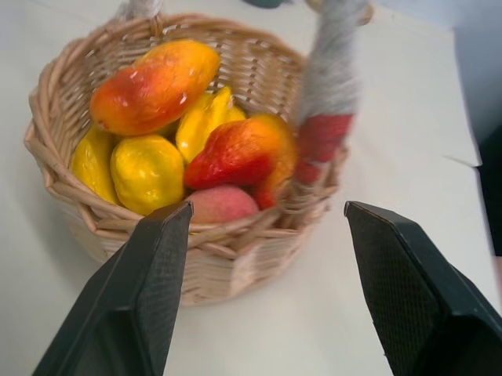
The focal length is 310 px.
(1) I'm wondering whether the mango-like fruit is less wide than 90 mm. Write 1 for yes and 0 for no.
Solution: 1
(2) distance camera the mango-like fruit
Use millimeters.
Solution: Roughly 204 mm
